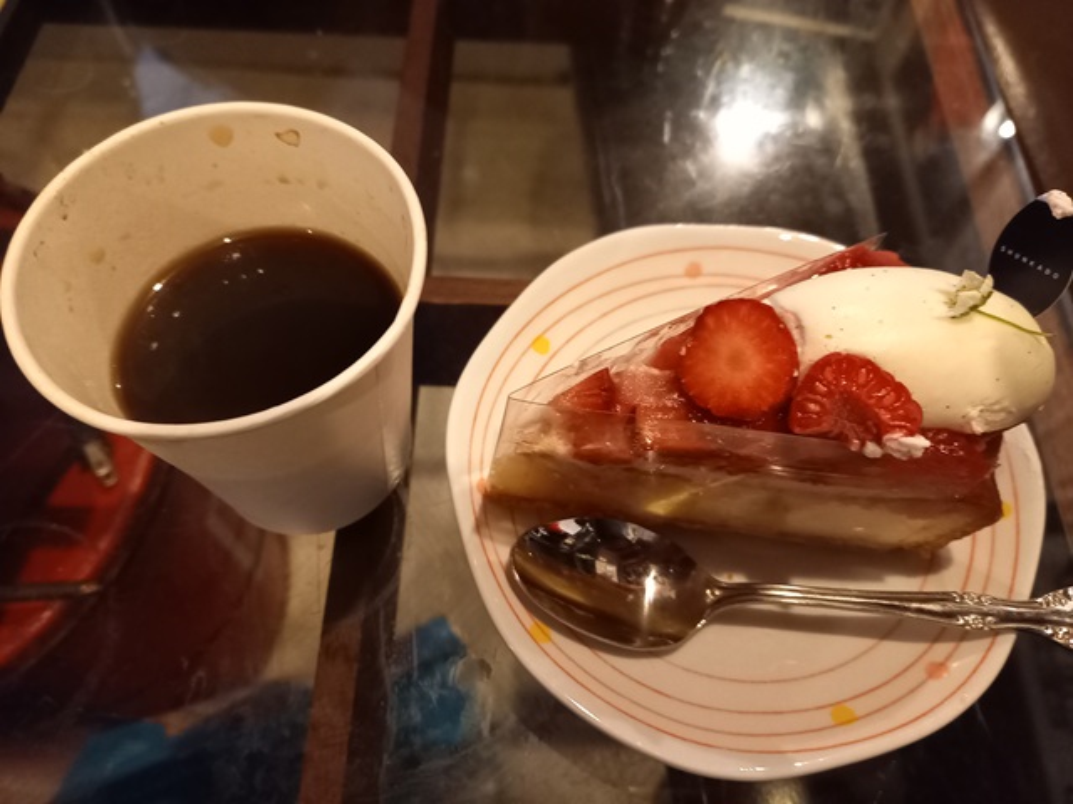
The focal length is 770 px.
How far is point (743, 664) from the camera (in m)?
0.211
